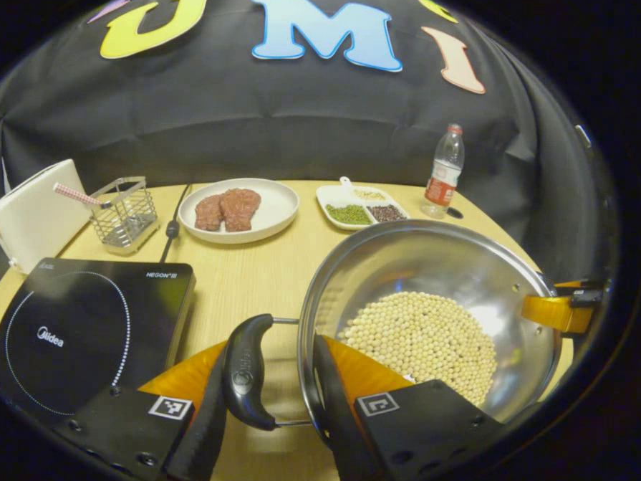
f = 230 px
larger camera distance pixel (237, 262) or pixel (425, 178): pixel (425, 178)
straight-line distance pixel (230, 131) to pixel (194, 374) (centimeters): 51.6
3D distance between pixel (230, 107) and pixel (104, 106) (centimeters): 34.1
camera distance difference pixel (230, 107) vs pixel (194, 374) (centimeters): 31.4
